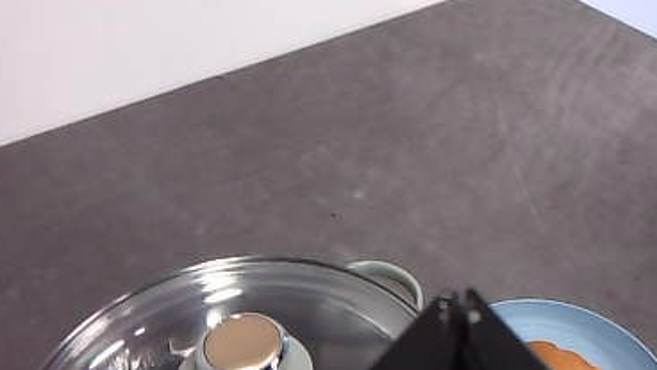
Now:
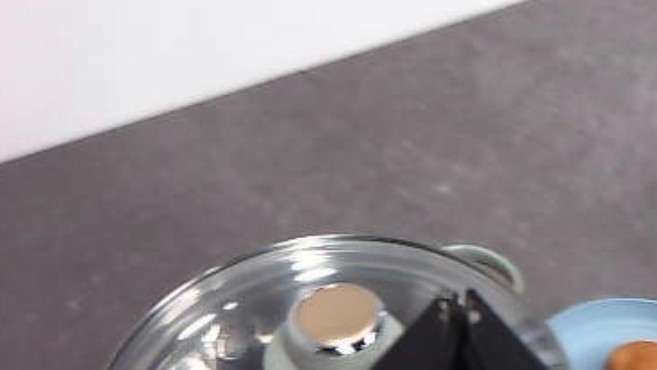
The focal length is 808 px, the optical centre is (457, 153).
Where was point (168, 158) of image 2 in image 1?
[84, 168]
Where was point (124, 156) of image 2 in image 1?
[38, 167]
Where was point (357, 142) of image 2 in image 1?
[274, 149]
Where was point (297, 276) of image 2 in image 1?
[207, 297]
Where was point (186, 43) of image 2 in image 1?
[100, 52]
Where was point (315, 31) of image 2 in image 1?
[232, 36]
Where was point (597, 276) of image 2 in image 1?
[501, 277]
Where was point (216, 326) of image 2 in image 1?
[127, 351]
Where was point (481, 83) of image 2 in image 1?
[396, 87]
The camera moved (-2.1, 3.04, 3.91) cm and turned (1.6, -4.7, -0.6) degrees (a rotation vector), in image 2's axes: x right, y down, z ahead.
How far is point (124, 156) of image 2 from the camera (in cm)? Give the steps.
In image 1: (38, 167)
Lens distortion: small
Corrected for the turn = (38, 167) rotated by (-1.6, 4.7, 0.6) degrees = (118, 185)
Parallax in y = 185 − 156 = 29 px
Pixels from centre = 185 − 153 = 32 px
Depth = (focal length × move down − pixels from centre × move ahead) ÷ parallax = (808 × 3.04 − 32 × 3.91) ÷ 29 = (2456.32 − 125.12) ÷ 29 = 2331.2 ÷ 29 = 80.4 cm
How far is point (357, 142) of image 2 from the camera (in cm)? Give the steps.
In image 1: (274, 149)
Lens distortion: small
Corrected for the turn = (274, 149) rotated by (-1.6, 4.7, 0.6) degrees = (342, 170)
Parallax in y = 170 − 142 = 28 px
Pixels from centre = 170 − 153 = 17 px
Depth = (focal length × move down − pixels from centre × move ahead) ÷ parallax = (808 × 3.04 − 17 × 3.91) ÷ 28 = (2456.32 − 66.47) ÷ 28 = 2389.85 ÷ 28 = 85.4 cm
